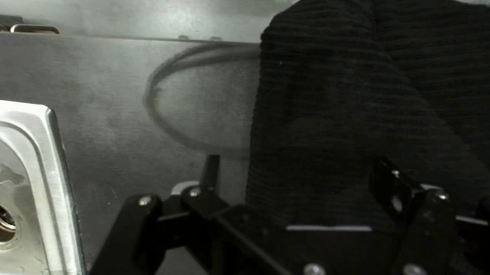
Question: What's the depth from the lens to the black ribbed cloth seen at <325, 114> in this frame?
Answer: 19.5 cm

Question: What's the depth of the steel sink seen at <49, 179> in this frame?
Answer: 27.9 cm

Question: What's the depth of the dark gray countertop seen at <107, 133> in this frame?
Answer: 25.8 cm

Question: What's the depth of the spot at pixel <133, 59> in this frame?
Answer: 23.2 cm

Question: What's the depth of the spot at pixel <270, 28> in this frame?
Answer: 19.3 cm

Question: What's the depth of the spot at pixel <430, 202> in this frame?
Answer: 10.9 cm

